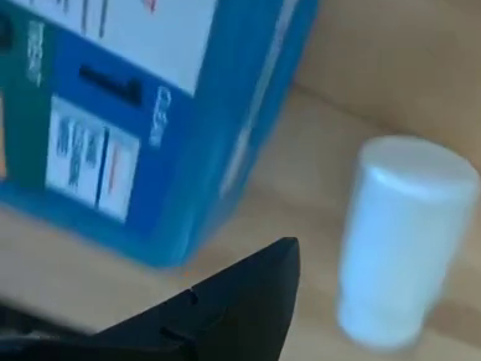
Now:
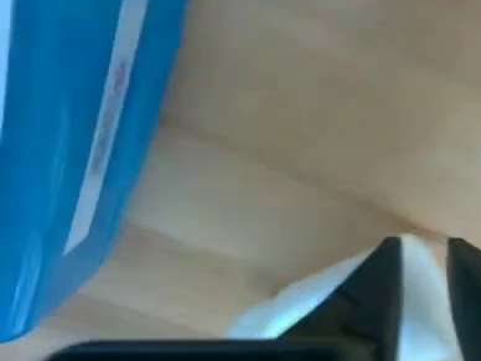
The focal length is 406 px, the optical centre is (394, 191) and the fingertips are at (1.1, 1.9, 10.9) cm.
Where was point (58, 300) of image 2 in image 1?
[205, 238]
